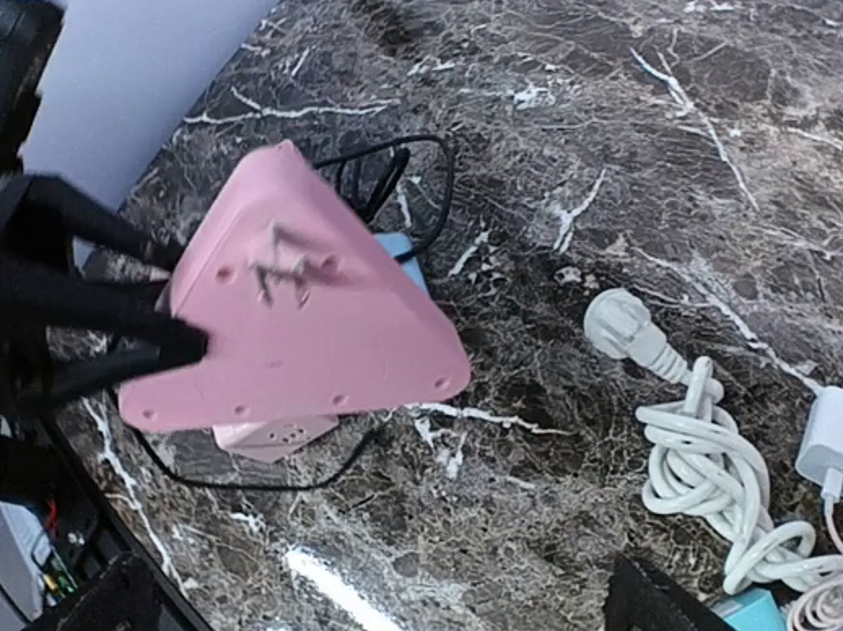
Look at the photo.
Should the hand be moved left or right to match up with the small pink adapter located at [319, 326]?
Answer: Left
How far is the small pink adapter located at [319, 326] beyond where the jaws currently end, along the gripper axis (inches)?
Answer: Approx. 4.4 inches
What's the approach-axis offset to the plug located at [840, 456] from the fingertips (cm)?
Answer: Approx. 8.4 centimeters
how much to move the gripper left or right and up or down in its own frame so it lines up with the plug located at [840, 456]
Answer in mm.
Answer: 213 millimeters right, 57 millimeters down
